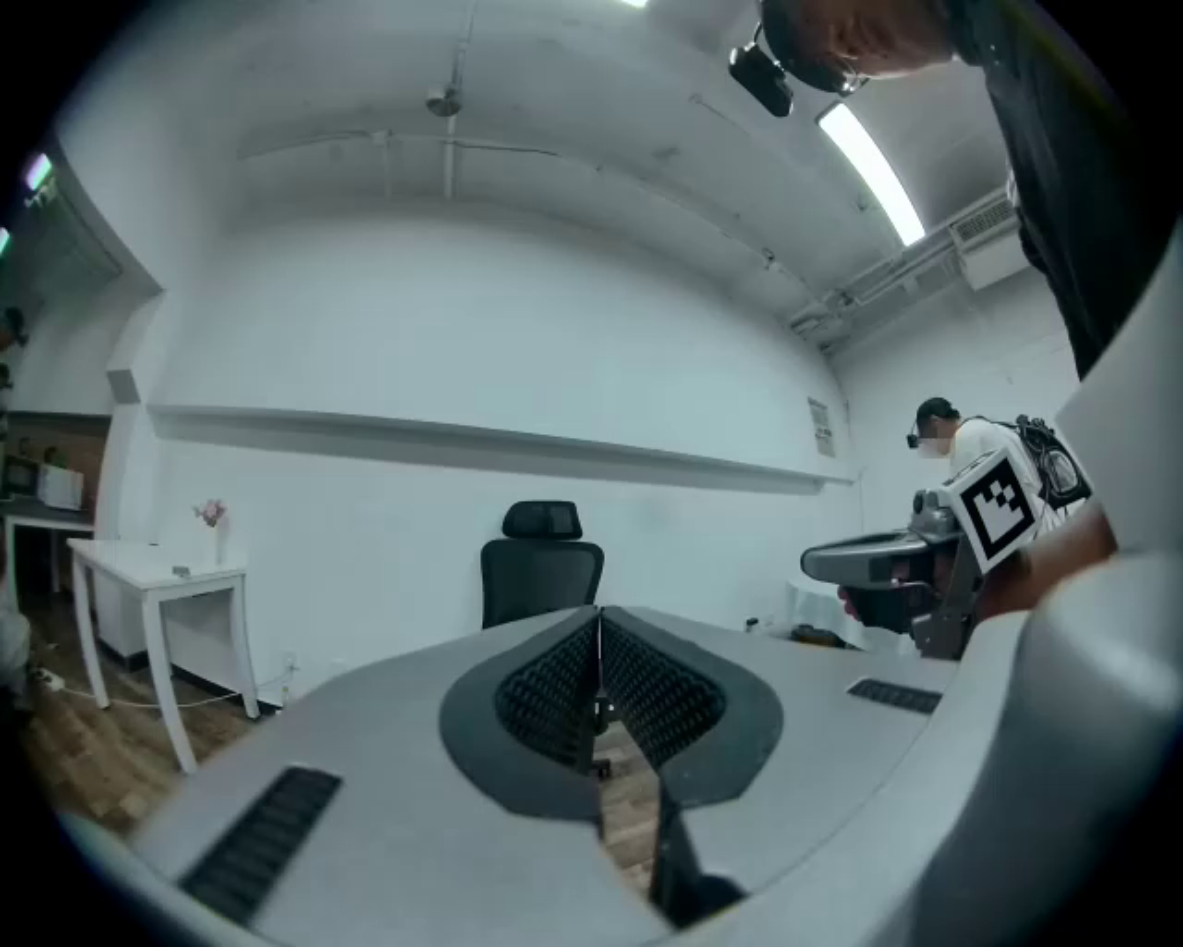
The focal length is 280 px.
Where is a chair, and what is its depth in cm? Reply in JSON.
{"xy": [540, 568], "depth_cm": 107.4}
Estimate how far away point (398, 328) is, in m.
1.017
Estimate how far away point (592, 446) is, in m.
1.326
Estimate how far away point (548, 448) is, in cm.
131.9
